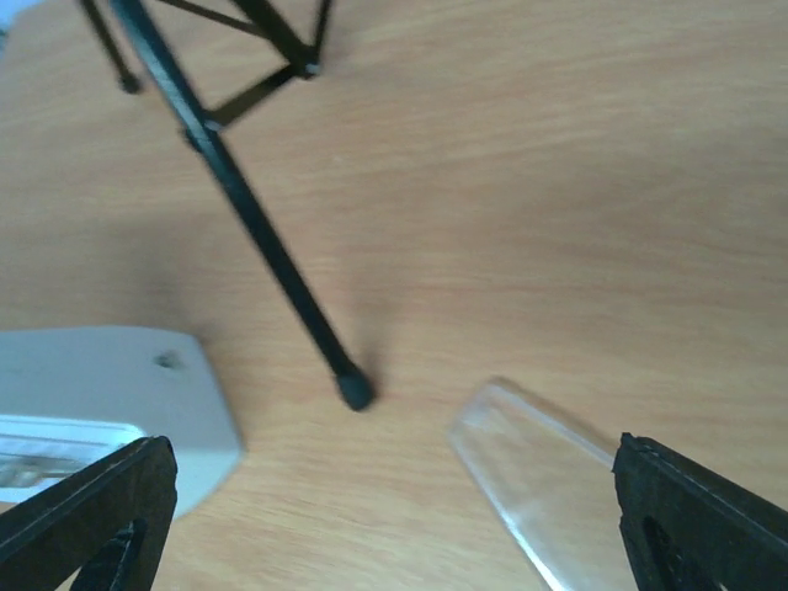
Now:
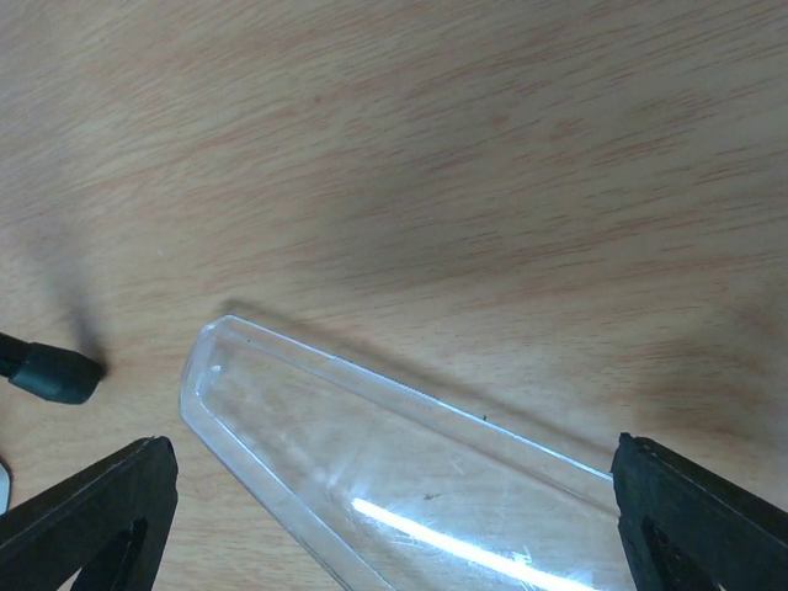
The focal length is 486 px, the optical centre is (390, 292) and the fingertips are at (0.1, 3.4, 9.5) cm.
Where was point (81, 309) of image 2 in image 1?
[374, 354]
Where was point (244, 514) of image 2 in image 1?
[454, 521]
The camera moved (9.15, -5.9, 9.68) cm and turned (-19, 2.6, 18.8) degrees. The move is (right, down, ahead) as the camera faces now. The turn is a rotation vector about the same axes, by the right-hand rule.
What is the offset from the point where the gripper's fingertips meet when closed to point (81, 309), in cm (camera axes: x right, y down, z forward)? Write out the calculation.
In image 1: (374, 354)
Lens distortion: small
Without the rotation = (374, 354) rotated by (19, -2.6, -18.8) degrees = (346, 200)
Parallax in x = 346 - 81 = 265 px
Pixels from centre = 346 - 390 = -44 px
Depth = (focal length × move right - pixels from centre × move ahead) / parallax = (486 × 9.15 - (-44) × 9.68) / 265 = (4446.9 - (-425.92)) / 265 = 4872.82 / 265 = 18.4 cm
Right of the camera = (x - centre x) × depth / focal length = (81 - 390) × 18.4 / 486 = -11.7 cm
Down from the camera = (y - centre y) × depth / focal length = (309 - 292) × 18.4 / 486 = 0.6 cm
Offset = (right, down, depth) - fingertips = (-11.7, 0.6, 18.4) - (0.1, 3.4, 9.5) = (-11.8, -2.8, 8.9) cm
If I closed now, would that point be between the fingertips? no
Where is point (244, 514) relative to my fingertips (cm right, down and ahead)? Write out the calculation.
In image 1: (454, 521)
Lens distortion: small
Without the rotation = (454, 521) rotated by (19, -2.6, -18.8) degrees = (467, 321)
Parallax in x = 467 - 244 = 223 px
Pixels from centre = 467 - 390 = 77 px
Depth = (focal length × move right - pixels from centre × move ahead) / parallax = (486 × 9.15 - 77 × 9.68) / 223 = (4446.9 - 745.36) / 223 = 3701.54 / 223 = 16.6 cm
Right of the camera = (x - centre x) × depth / focal length = (244 - 390) × 16.6 / 486 = -5.0 cm
Down from the camera = (y - centre y) × depth / focal length = (514 - 292) × 16.6 / 486 = 7.6 cm
Offset = (right, down, depth) - fingertips = (-5.0, 7.6, 16.6) - (0.1, 3.4, 9.5) = (-5.1, 4.2, 7.1) cm
If I closed now, would that point be between the fingertips? no
